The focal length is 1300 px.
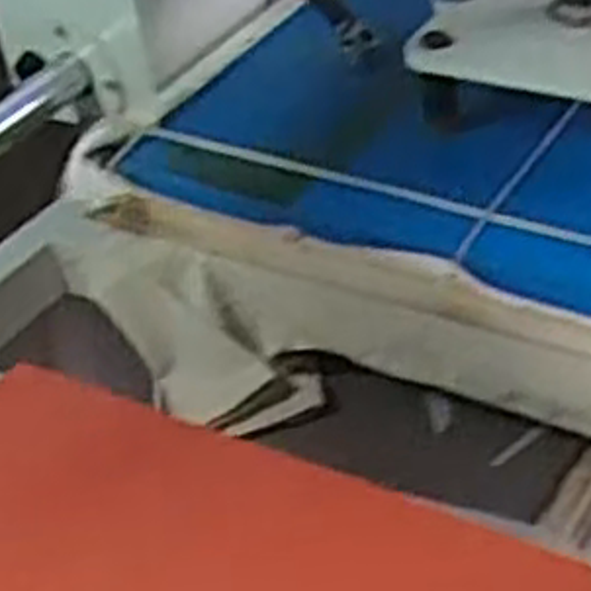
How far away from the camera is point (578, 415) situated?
2.638 ft

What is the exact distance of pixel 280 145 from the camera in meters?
0.878

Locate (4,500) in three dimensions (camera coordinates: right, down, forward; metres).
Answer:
(-0.153, 0.108, 0.696)

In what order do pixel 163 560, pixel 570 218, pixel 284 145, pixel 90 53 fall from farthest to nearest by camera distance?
pixel 90 53 → pixel 284 145 → pixel 570 218 → pixel 163 560

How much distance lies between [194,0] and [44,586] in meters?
0.537

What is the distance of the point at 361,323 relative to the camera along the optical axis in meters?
0.847

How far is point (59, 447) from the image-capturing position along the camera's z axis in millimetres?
730

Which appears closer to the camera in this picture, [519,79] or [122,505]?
[122,505]

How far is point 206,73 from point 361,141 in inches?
7.24

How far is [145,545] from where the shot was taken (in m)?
0.689

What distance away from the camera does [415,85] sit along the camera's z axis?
855 millimetres

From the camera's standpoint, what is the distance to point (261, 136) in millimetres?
886

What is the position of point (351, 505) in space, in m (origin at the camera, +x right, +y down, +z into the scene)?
(0.031, 0.117, 0.727)

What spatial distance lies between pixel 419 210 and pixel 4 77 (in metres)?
0.417

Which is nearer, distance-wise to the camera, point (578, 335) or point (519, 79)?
point (578, 335)

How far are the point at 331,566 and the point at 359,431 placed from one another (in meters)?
0.164

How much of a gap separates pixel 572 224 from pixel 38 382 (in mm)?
338

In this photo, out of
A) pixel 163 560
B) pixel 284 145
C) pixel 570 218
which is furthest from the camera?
pixel 284 145

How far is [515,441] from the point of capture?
0.830 metres

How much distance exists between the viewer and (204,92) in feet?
3.139

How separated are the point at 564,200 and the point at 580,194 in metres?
0.011

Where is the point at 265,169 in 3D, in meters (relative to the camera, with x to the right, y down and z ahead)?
(-0.020, -0.085, 0.872)

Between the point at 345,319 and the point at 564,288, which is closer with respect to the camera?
the point at 564,288
